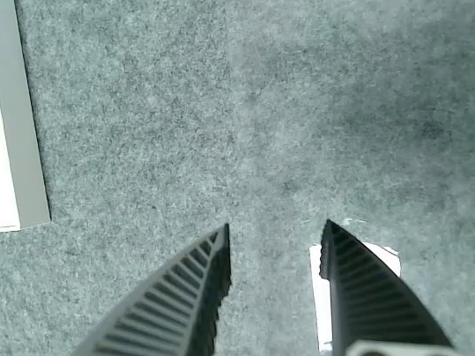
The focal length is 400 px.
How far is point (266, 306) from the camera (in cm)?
20.0
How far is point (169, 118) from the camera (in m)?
0.211
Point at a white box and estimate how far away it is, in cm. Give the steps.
Pixel: (13, 194)
Edges: (15, 11), (15, 229)
Size in the image = 229 - 11 = 218 px
Real size ~ 13.2 cm
Distance from the camera = focal length * real size / size in the image = 400 * 13.2 / 218 = 24.2 cm
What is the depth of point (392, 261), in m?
0.174
